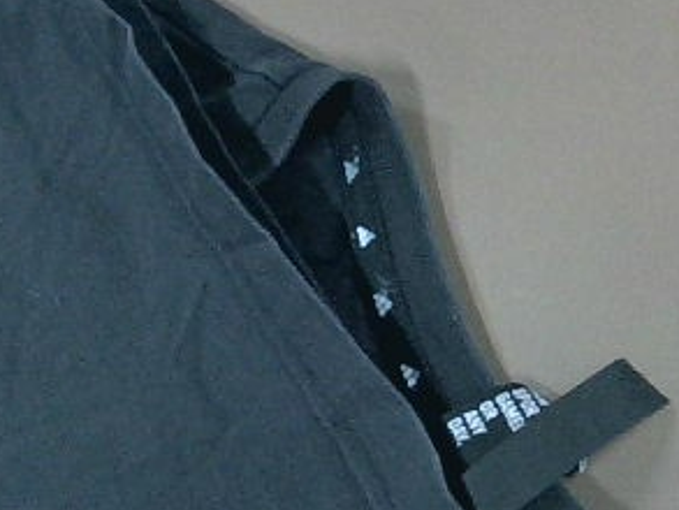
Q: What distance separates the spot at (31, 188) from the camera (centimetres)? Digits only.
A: 32.5
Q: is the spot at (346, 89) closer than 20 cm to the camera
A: No.
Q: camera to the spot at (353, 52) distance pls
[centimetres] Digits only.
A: 31.6
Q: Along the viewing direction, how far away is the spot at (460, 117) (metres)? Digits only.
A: 0.295
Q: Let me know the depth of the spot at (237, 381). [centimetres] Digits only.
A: 27.7
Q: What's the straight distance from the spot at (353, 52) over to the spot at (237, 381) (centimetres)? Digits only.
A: 10.3
